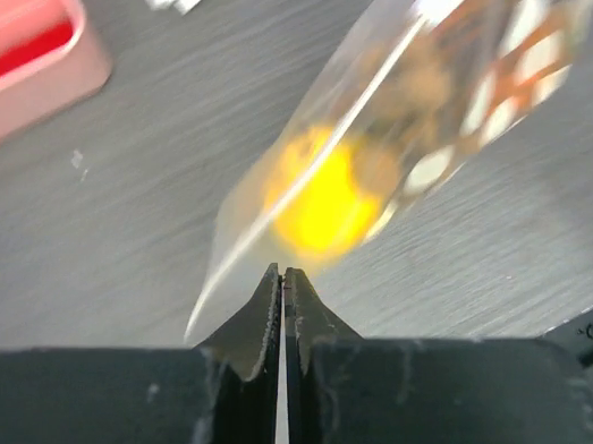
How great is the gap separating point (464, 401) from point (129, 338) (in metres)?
0.409

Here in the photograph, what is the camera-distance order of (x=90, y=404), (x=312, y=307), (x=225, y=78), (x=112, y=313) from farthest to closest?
1. (x=225, y=78)
2. (x=112, y=313)
3. (x=312, y=307)
4. (x=90, y=404)

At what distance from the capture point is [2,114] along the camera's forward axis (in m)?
0.379

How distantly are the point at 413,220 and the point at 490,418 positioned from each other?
391 mm

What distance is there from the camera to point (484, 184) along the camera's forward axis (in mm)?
414

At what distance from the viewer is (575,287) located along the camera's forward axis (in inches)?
15.83

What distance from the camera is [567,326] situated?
0.401 metres

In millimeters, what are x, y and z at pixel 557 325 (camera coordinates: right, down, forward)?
(235, 93, 398)

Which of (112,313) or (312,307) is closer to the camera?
(312,307)

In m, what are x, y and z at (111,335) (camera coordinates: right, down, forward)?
(-0.165, 0.102, 0.396)

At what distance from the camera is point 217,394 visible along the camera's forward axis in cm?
3.5

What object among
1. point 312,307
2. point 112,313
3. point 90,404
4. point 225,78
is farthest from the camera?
point 225,78

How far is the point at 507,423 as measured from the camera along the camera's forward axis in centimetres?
3.0

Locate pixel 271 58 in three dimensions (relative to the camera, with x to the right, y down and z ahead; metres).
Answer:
(-0.024, -0.159, 0.430)

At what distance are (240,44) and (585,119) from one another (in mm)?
340

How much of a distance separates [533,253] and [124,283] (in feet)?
1.228

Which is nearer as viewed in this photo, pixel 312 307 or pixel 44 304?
pixel 312 307

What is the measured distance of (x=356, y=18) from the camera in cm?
43.5

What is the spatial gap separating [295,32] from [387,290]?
263mm

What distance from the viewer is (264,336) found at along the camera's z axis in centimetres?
8.8

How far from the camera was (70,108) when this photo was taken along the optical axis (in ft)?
1.388

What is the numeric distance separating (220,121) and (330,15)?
0.152m
